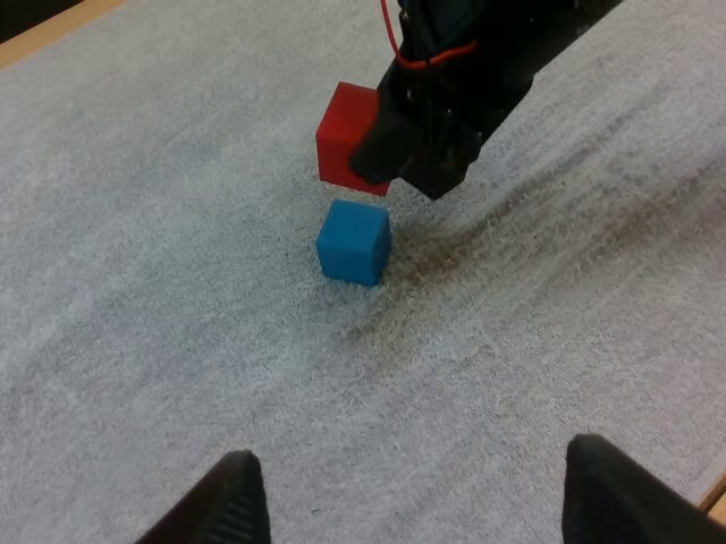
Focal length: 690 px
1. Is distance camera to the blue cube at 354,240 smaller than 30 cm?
No.
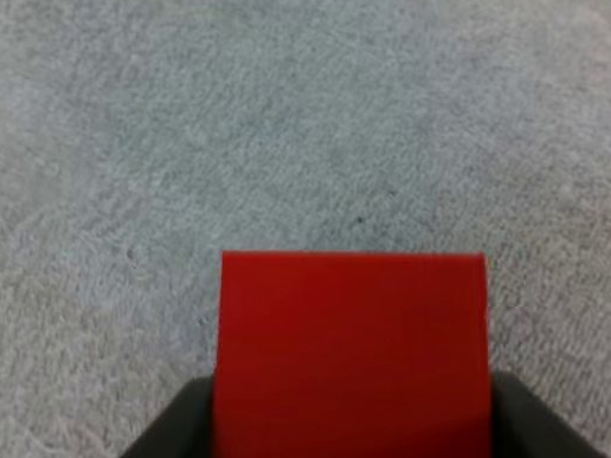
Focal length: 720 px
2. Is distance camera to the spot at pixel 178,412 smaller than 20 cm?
Yes.
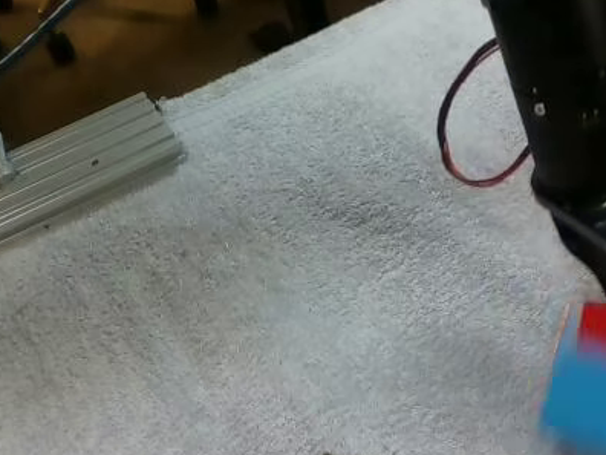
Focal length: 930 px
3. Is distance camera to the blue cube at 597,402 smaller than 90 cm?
Yes.
